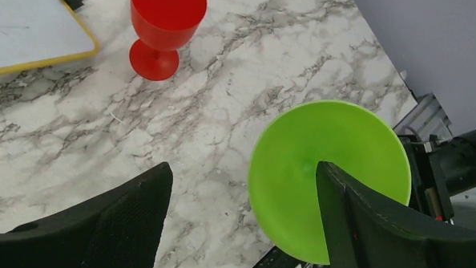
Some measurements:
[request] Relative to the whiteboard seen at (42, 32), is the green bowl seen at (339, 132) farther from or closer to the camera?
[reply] Closer
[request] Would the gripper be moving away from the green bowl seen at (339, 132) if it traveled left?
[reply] Yes
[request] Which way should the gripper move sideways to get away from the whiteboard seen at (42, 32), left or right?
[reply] Right
